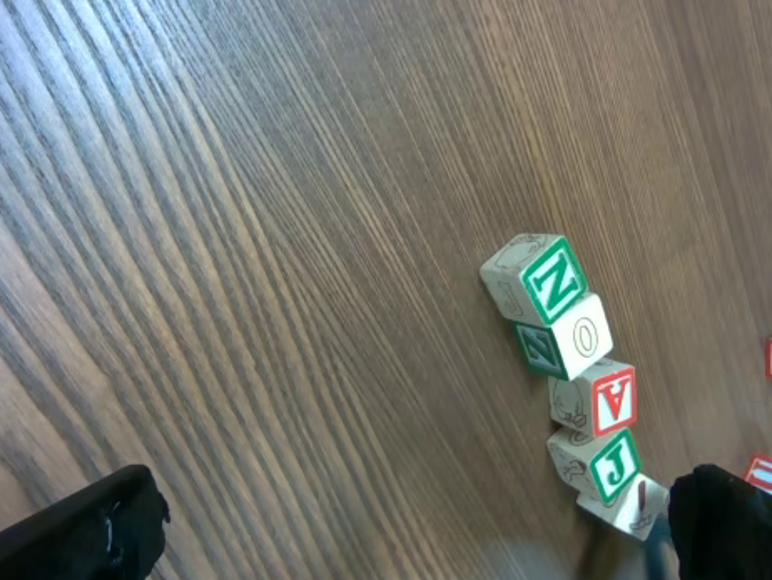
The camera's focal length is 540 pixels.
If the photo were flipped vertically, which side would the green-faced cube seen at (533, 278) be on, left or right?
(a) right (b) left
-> a
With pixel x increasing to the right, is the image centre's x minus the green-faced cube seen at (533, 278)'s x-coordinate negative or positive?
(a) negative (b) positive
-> a
